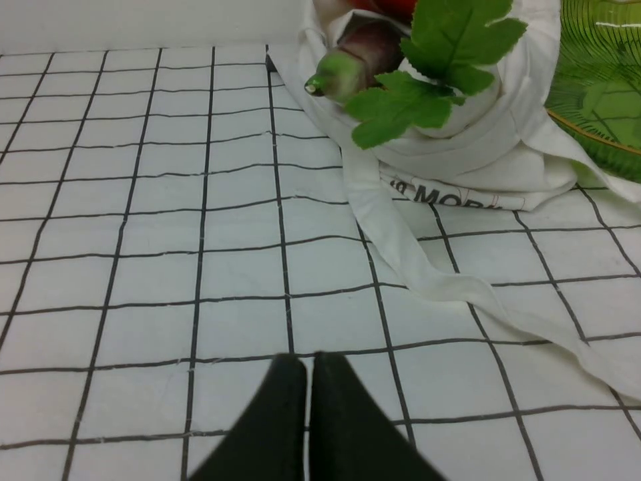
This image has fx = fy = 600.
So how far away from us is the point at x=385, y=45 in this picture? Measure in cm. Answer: 35.5 centimetres
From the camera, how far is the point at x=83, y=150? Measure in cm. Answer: 41.9 centimetres
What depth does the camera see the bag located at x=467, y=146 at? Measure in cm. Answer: 35.0 centimetres
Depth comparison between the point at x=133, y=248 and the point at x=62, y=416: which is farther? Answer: the point at x=133, y=248
